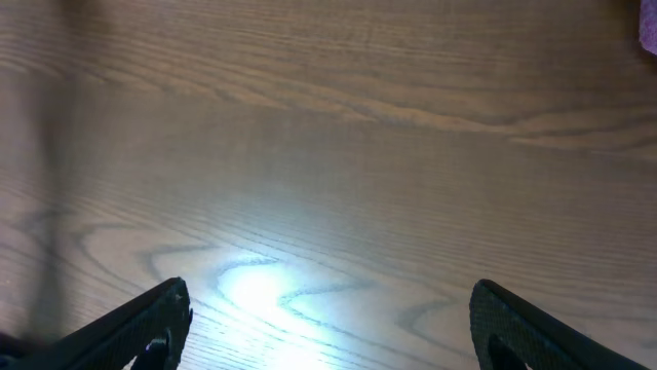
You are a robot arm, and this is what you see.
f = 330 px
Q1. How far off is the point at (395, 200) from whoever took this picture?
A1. I'd say 37.2 cm.

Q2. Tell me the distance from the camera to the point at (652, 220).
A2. Looks like 32.3 cm.

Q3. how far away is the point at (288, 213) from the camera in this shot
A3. Maybe 39.5 cm.

